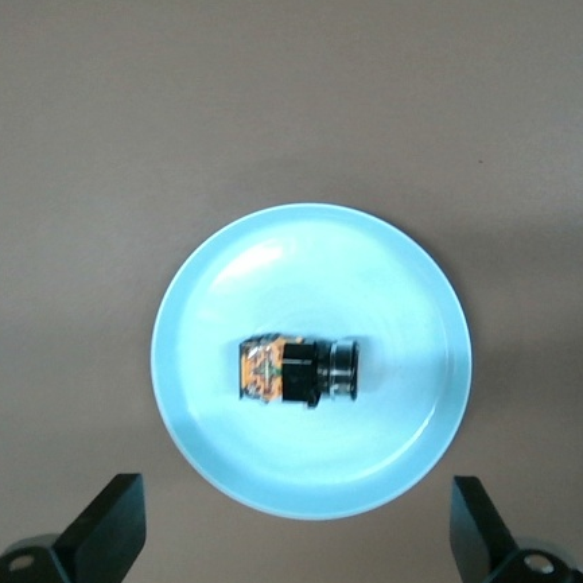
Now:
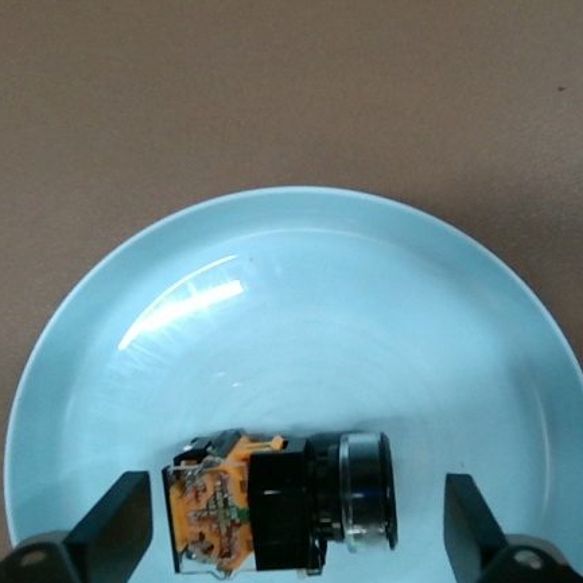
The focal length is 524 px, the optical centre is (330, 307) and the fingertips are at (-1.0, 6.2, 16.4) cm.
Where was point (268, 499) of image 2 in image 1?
[292, 365]
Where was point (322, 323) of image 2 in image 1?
[330, 279]
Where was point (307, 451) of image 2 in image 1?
[315, 345]
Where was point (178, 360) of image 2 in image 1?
[248, 290]
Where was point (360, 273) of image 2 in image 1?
[354, 254]
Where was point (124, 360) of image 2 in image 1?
[218, 288]
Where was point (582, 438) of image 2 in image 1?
[464, 358]
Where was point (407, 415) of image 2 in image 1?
[371, 334]
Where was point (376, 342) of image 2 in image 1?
[359, 292]
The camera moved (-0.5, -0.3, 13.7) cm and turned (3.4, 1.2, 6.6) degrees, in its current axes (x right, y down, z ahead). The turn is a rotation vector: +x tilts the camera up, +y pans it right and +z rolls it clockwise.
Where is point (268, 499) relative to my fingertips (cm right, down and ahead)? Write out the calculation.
In image 1: (292, 365)
Lens distortion: small
Corrected for the turn = (292, 365) rotated by (-3.4, -1.2, -6.6) degrees = (289, 401)
Parallax in y = 401 - 499 = -98 px
Pixels from centre = 401 - 307 = 94 px
Depth = (focal length * move down - pixels from centre * move ahead) / parallax = (524 * (-0.3) - 94 * 13.7) / (-98) = (-157.2 - 1287.8) / (-98) = -1445 / (-98) = 14.7 cm
Right of the camera = (x - centre x) * depth / focal length = (268 - 330) * 14.7 / 524 = -1.7 cm
Down from the camera = (y - centre y) * depth / focal length = (499 - 307) * 14.7 / 524 = 5.4 cm
From the fingertips = (right, down, depth) - fingertips = (-1.7, 5.4, 14.7) - (-1.0, 6.2, 16.4) = (-0.7, -0.8, -1.7) cm
Between the fingers? yes
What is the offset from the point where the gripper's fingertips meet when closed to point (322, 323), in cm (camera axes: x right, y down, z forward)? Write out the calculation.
In image 1: (330, 279)
Lens distortion: small
Corrected for the turn = (330, 279) rotated by (-3.4, -1.2, -6.6) degrees = (318, 311)
Parallax in y = 311 - 323 = -12 px
Pixels from centre = 311 - 307 = 4 px
Depth = (focal length * move down - pixels from centre * move ahead) / parallax = (524 * (-0.3) - 4 * 13.7) / (-12) = (-157.2 - 54.8) / (-12) = -212 / (-12) = 17.7 cm
Right of the camera = (x - centre x) * depth / focal length = (322 - 330) * 17.7 / 524 = -0.3 cm
Down from the camera = (y - centre y) * depth / focal length = (323 - 307) * 17.7 / 524 = 0.5 cm
From the fingertips = (right, down, depth) - fingertips = (-0.3, 0.5, 17.7) - (-1.0, 6.2, 16.4) = (0.7, -5.7, 1.3) cm
Between the fingers? no
